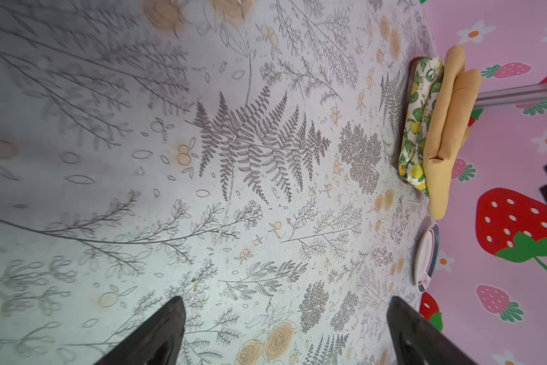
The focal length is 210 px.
> Give the lateral move that would center the gripper on the lemon-print skirt located at 414,122.
Options: 21.9 cm right | 21.9 cm left
21.9 cm right
> Where does the lemon-print skirt located at 414,122 lie vertically with respect to the gripper's line of approach, according to the wrist camera?
Options: 2.5 cm down | 2.5 cm up
2.5 cm up
> I need the approach-axis distance from the fingertips to the lemon-print skirt located at 414,122.
Options: 29.4 cm | 82.1 cm | 49.1 cm
29.4 cm
